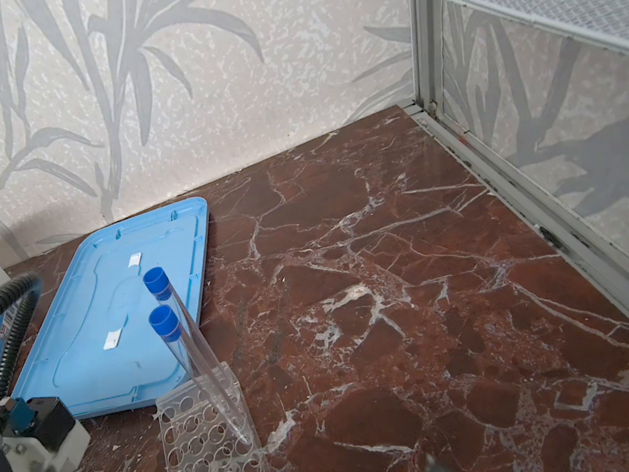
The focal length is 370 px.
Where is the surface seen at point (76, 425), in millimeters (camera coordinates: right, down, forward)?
(-174, 130, 236)

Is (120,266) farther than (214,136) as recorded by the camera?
No

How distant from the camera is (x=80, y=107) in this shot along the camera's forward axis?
0.565 metres

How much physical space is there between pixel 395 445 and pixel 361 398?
43 millimetres

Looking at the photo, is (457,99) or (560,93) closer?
(560,93)

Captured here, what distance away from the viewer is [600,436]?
0.283m

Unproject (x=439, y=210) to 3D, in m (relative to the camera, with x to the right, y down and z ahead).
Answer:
(0.134, -0.025, 0.470)

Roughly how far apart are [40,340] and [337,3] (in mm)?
627

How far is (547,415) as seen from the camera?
297 millimetres

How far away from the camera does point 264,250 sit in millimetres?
489

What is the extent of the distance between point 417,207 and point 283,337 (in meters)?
0.218

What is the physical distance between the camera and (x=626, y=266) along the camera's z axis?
0.424 meters

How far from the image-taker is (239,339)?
1.294 feet

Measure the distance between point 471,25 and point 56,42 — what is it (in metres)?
0.579

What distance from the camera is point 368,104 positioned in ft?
2.307

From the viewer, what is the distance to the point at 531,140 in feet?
1.721

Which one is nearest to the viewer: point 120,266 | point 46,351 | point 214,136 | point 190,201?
point 46,351

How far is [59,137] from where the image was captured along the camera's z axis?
0.578 meters

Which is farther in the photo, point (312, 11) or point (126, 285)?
point (312, 11)

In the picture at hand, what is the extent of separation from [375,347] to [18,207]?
0.681 metres

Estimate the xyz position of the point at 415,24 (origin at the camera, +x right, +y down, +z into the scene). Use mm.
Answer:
(140, -294, 635)

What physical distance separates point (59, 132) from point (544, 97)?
678mm

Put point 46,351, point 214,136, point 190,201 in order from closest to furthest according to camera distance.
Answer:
point 46,351 → point 190,201 → point 214,136
